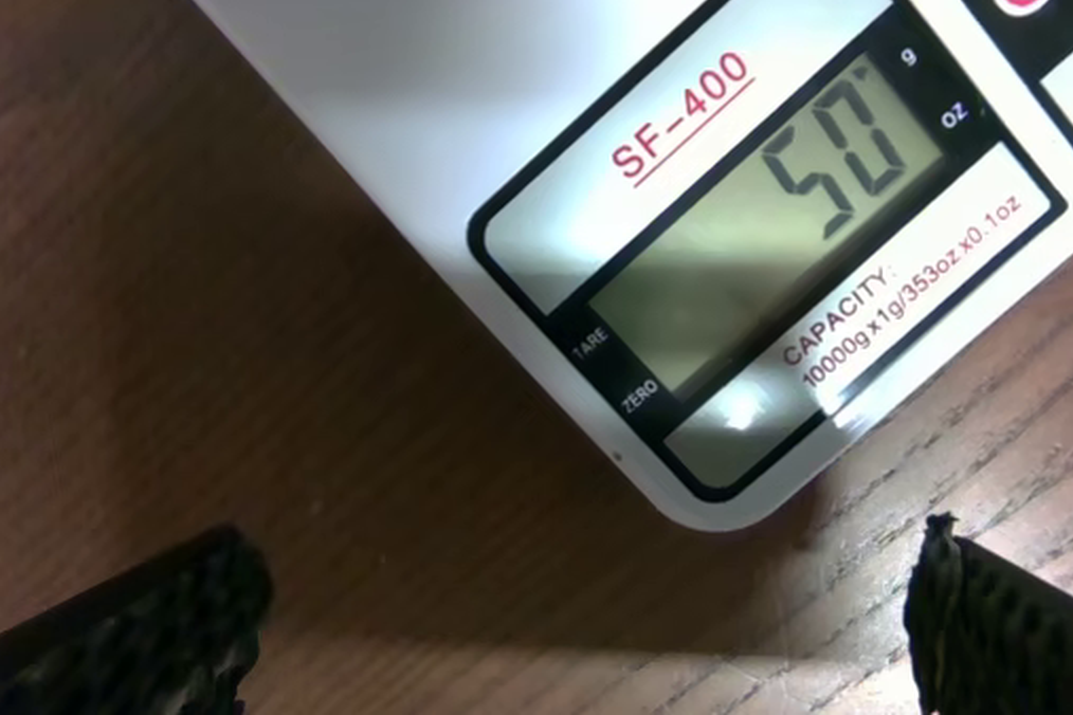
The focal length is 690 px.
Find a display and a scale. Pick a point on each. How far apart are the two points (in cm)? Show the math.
Display: pixel (750, 248), depth: about 9.8 cm
Scale: pixel (741, 166), depth: about 9.6 cm
Offset across the image: about 1.2 cm
Depth offset = 9.8 - 9.6 = 0.2 cm
Total distance = sqrt(offset across the image^2 + depth offset^2) = sqrt(1.2^2 + 0.2^2) = 1.2 cm
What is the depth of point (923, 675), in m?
0.091
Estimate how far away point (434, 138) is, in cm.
9.4
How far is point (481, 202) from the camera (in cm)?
9.6
